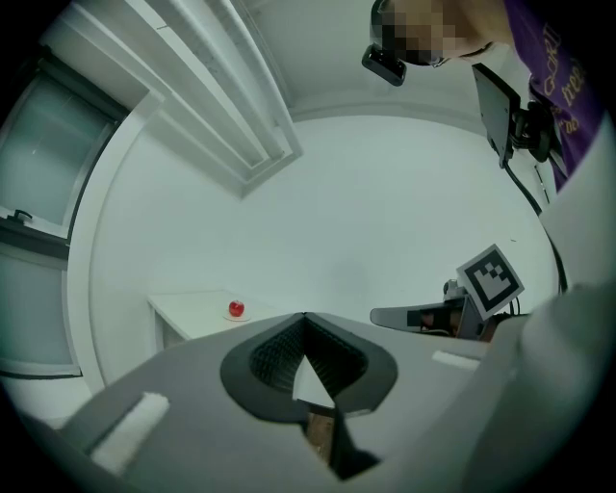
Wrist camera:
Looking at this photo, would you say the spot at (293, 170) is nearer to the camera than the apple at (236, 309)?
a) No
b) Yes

a

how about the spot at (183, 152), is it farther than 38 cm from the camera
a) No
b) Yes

b

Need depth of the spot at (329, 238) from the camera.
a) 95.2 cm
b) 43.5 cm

a

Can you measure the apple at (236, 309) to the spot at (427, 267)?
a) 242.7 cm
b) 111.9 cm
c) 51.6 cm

b

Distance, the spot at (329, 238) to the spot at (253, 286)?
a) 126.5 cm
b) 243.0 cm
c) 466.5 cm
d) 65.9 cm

d

